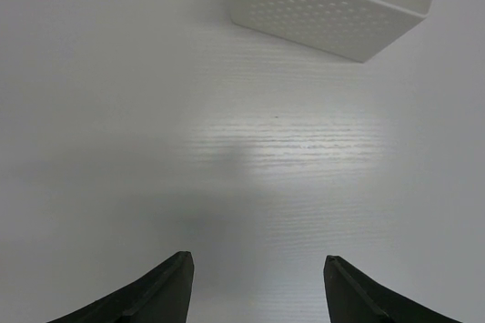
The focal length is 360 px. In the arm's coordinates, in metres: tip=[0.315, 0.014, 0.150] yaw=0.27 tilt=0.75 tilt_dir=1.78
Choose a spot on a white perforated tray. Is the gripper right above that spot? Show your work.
White perforated tray: at (328, 18)
Going straight down, the gripper lands at: (247, 215)
Gap right in the image ≈ 0.054 m
Gap up in the image ≈ 0.139 m
Image right, in the arm's axes = (cos(yaw), sin(yaw)) = (cos(0.27), sin(0.27)) = (0.964, 0.267)
Image up, in the arm's axes = (-sin(yaw), cos(yaw)) = (-0.267, 0.964)
Move = gap right × image right + gap up × image up = 0.054 × (0.964, 0.267) + 0.139 × (-0.267, 0.964) = (0.015, 0.148) m
Goal = tip + move = (0.315, 0.014) + (0.015, 0.148) = (0.330, 0.162) m
Length of the move = √(0.015² + 0.148²) = 0.149 m
Lined up (within 0.02 m)? 0.149 ≥ 0.02, so no
